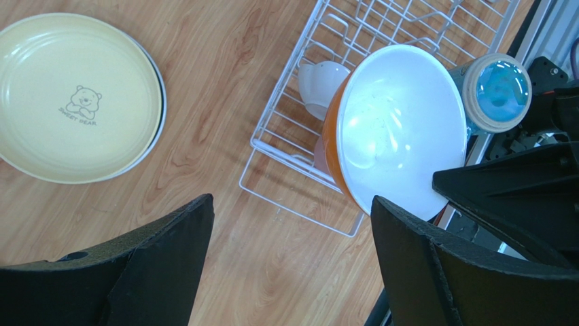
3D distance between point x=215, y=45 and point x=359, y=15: 216 millimeters
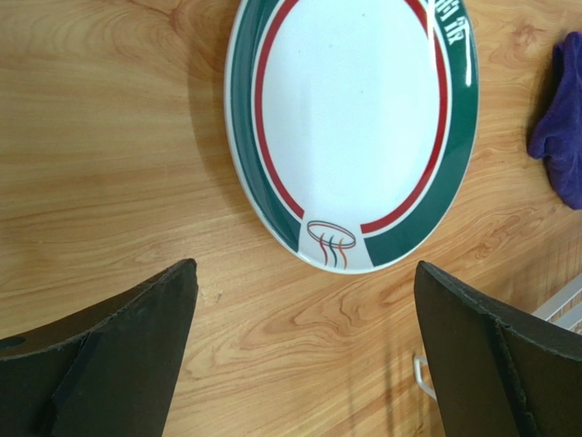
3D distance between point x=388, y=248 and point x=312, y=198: 68 millimeters
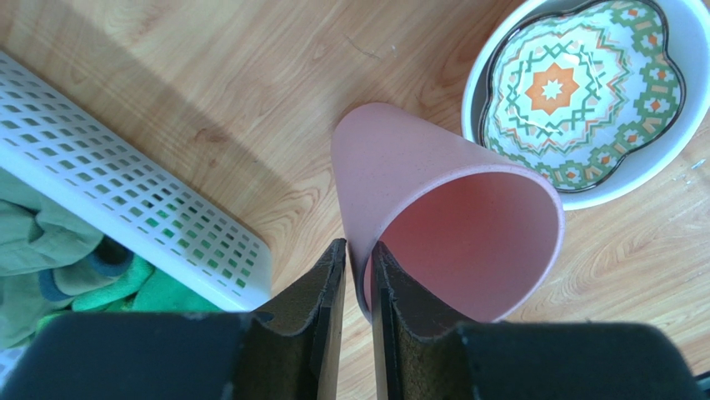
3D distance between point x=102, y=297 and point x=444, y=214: 260 millimeters
